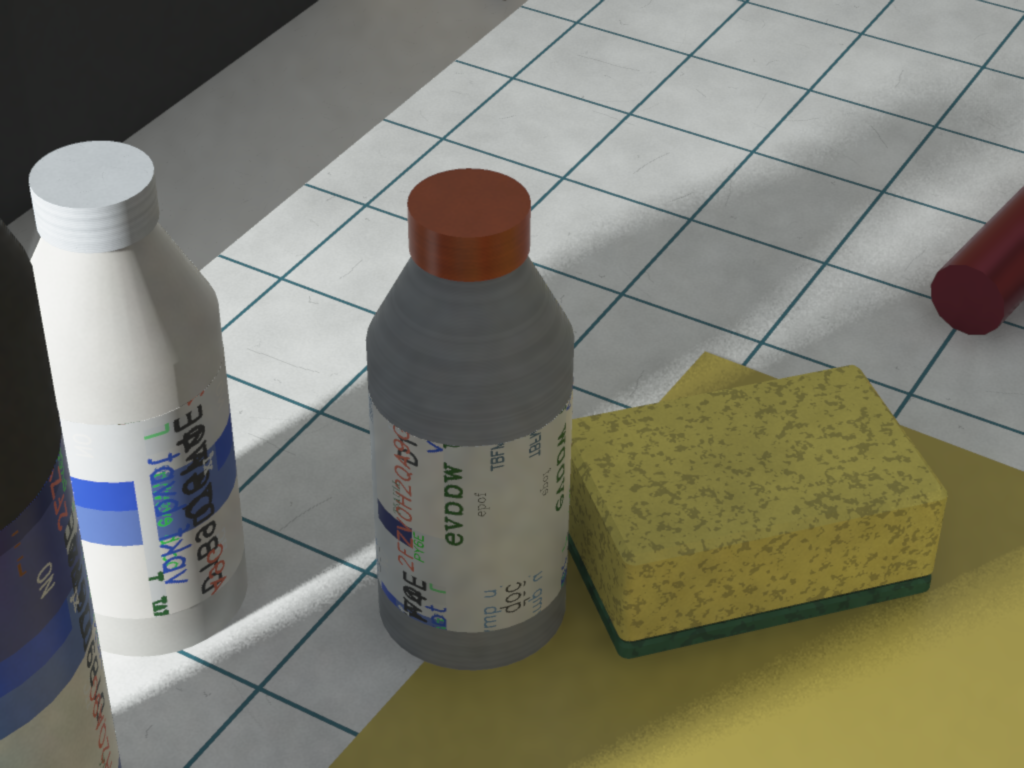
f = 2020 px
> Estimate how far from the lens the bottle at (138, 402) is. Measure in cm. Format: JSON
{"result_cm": 50.2}
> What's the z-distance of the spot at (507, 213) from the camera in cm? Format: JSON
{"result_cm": 48.4}
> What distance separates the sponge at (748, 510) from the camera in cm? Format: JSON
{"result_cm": 54.7}
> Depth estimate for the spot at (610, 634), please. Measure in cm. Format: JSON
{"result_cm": 56.1}
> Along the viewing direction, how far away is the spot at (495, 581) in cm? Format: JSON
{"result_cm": 53.3}
